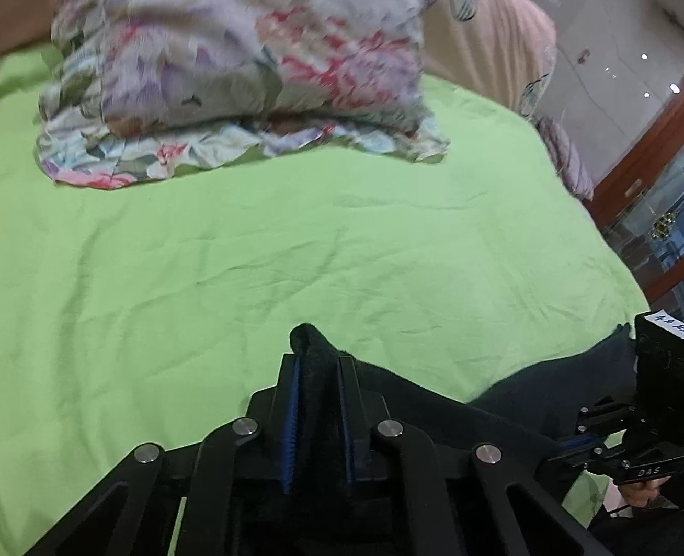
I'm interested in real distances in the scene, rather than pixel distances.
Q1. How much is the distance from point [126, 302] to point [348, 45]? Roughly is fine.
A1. ~28 centimeters

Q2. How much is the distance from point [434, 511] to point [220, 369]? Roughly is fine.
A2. ~14 centimeters

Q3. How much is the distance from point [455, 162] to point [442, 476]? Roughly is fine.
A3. ~45 centimeters

